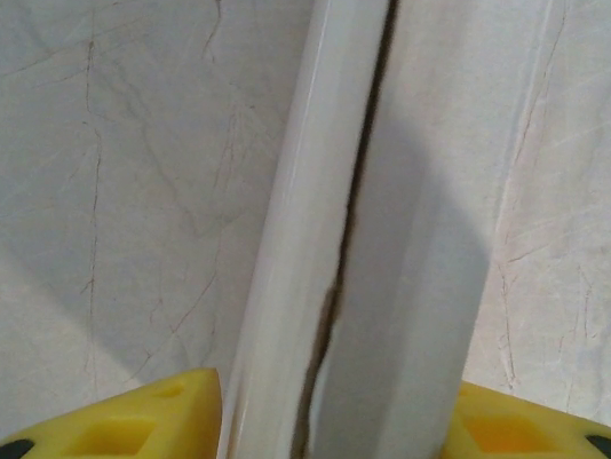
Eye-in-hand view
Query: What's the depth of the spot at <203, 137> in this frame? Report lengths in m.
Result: Roughly 0.185 m.
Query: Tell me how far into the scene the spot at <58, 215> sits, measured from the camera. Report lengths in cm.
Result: Roughly 18.2 cm.
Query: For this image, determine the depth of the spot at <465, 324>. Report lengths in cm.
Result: Roughly 5.5 cm.
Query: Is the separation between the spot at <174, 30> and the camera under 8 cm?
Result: No.
